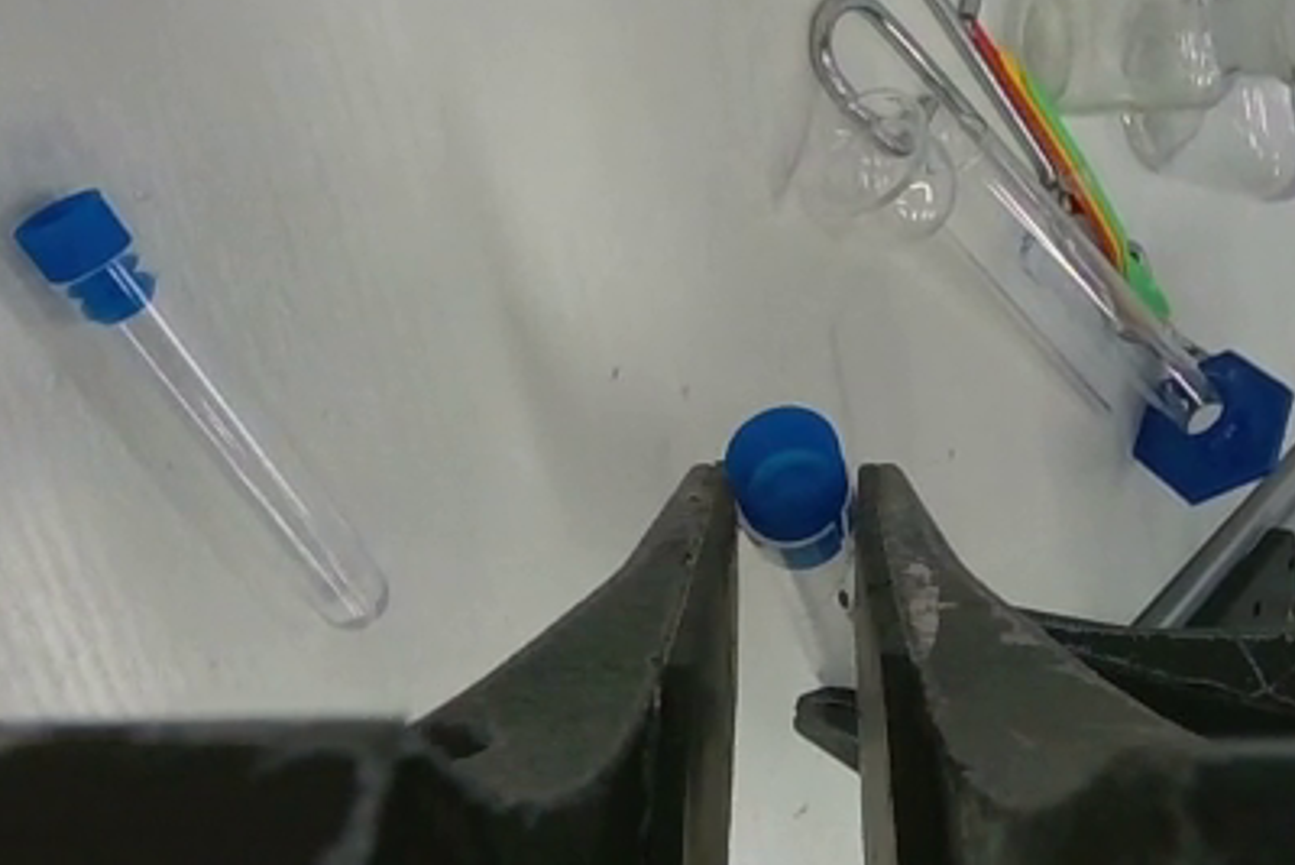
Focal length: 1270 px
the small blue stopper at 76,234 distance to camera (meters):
0.175
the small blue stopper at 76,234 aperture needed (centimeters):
1.2
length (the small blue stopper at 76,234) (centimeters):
1.8
